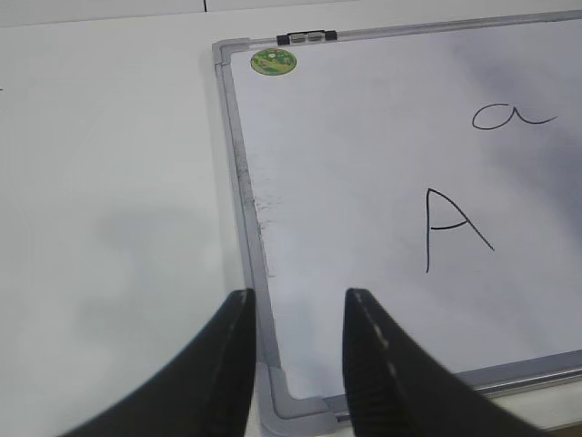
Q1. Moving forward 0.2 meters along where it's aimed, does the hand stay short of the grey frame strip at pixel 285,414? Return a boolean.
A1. False

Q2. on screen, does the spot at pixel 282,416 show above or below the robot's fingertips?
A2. Below

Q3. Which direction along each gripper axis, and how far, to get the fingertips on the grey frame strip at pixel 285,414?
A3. Left 0.007 meters, down 0.147 meters, forward 0.115 meters

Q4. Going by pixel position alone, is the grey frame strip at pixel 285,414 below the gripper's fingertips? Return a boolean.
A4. True

